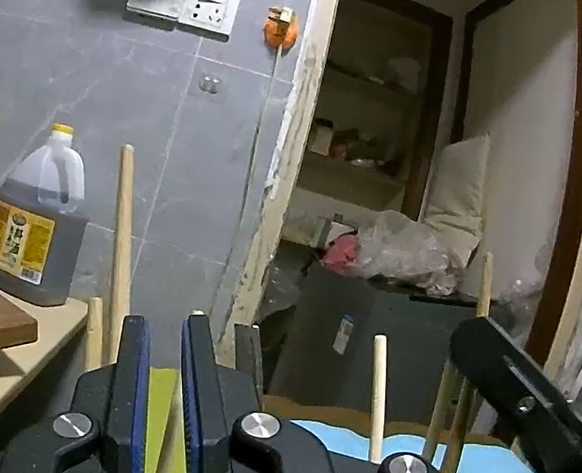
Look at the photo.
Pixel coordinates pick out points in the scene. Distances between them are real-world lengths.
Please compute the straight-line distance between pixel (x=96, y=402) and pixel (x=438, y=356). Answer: 1.28 meters
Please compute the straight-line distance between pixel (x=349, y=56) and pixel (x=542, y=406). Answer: 2.16 meters
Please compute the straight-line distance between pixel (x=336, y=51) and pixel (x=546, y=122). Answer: 1.05 meters
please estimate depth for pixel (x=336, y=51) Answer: 2.09 meters
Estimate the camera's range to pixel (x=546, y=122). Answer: 1.37 meters
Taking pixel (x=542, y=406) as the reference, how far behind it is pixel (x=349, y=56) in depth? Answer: 1.98 meters
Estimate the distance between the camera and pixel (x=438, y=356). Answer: 1.25 meters
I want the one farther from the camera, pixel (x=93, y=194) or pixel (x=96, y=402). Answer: pixel (x=93, y=194)
